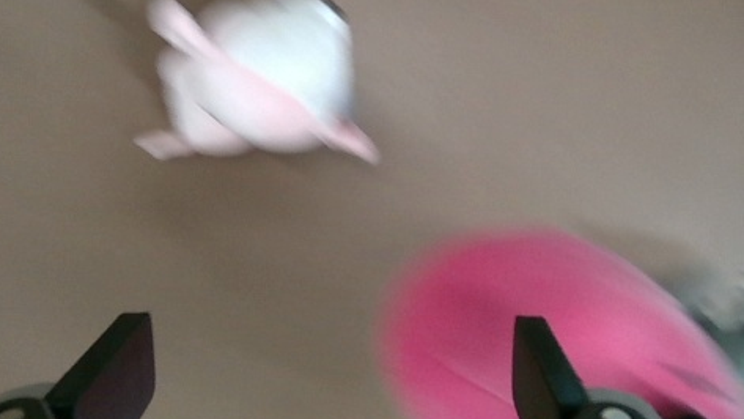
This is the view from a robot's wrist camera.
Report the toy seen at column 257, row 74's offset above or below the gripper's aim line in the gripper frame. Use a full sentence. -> For the arm to point straight at the toy seen at column 257, row 74, its up/down shift in the gripper frame is 2.8 inches up.
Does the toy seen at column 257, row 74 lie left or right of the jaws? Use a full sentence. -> For alignment with the toy seen at column 257, row 74, the direction of travel is left.
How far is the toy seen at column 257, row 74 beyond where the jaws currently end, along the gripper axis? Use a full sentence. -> Counting only the direction the gripper points, the toy seen at column 257, row 74 is ahead of the jaw tips by 8.9 inches.
